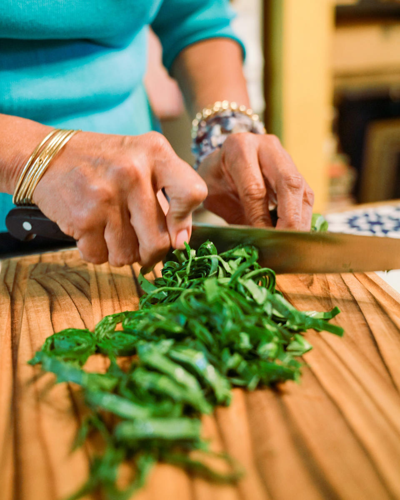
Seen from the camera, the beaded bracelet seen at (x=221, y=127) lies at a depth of 59 centimeters.
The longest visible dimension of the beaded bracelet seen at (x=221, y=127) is 6 centimeters.
